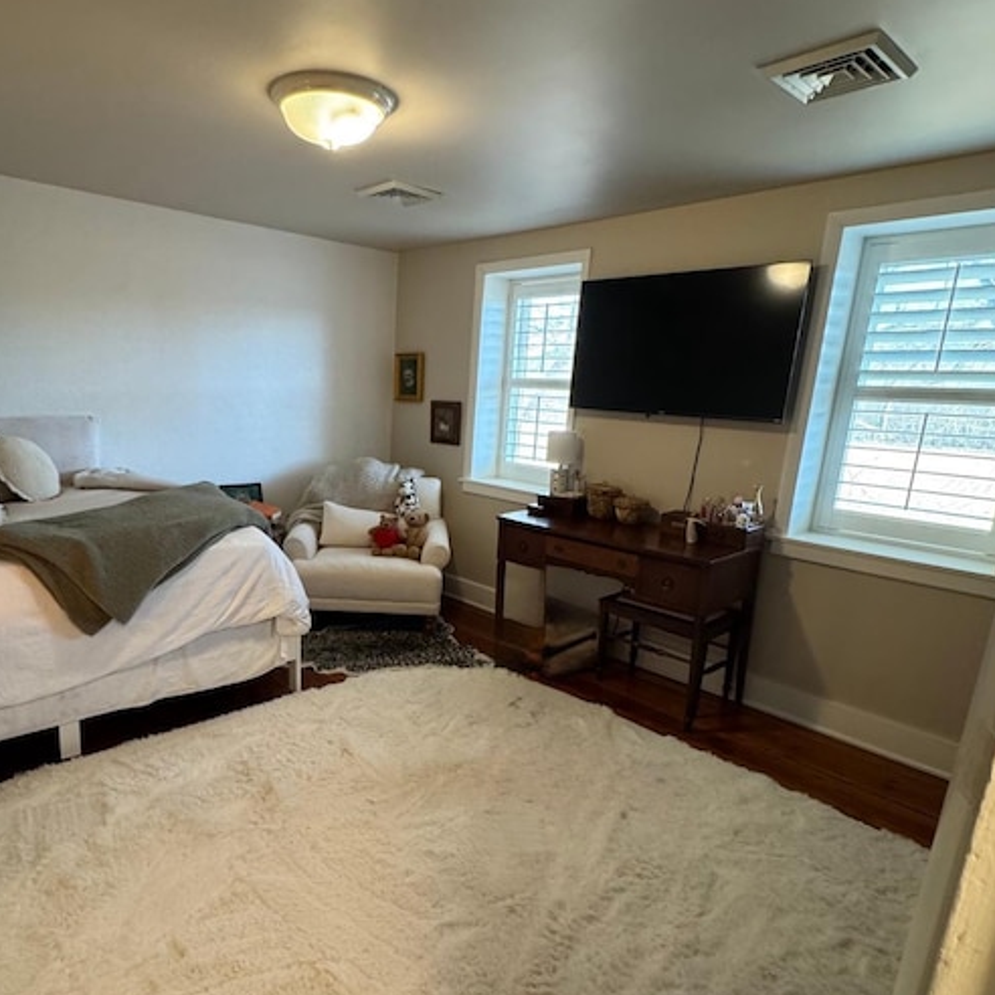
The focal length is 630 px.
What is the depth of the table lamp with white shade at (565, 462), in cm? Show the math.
Edge pixels: (565, 429), (566, 496)
Physical size: about 34.9 cm
Apparent size = sqrt((566 - 565)^2 + (496 - 429)^2) = 67 px
Distance from the camera = focal length * physical size / apparent size = 630 * 34.9 / 67 = 328.2 cm
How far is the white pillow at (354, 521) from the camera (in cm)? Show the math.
Edge pixels: (321, 519), (380, 519)
Physical size: about 33.5 cm
Apparent size = 380 - 321 = 59 px
Distance from the camera = focal length * physical size / apparent size = 630 * 33.5 / 59 = 357.7 cm
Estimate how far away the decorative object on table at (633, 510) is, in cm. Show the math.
Edge pixels: (613, 510), (653, 510)
Physical size: about 19.0 cm
Apparent size = 653 - 613 = 40 px
Distance from the camera = focal length * physical size / apparent size = 630 * 19.0 / 40 = 299.2 cm
